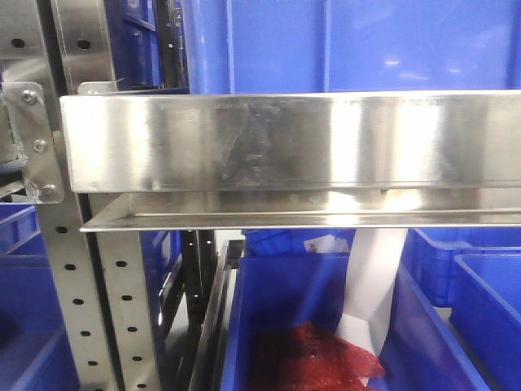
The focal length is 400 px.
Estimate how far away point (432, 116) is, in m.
0.281
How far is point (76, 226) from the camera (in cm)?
45.0
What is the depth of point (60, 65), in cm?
39.6
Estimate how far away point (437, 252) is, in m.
0.980
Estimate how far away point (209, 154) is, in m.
0.287
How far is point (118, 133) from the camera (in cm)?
28.3
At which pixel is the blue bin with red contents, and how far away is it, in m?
(263, 292), 0.920 m
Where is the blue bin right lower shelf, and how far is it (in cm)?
(485, 309), 80.2 cm
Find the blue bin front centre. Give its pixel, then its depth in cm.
(32, 323), 93.6 cm
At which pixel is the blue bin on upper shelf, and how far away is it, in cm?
(236, 46), 28.3 cm
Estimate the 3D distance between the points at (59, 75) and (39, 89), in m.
0.024
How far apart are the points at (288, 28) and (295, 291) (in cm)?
72.1
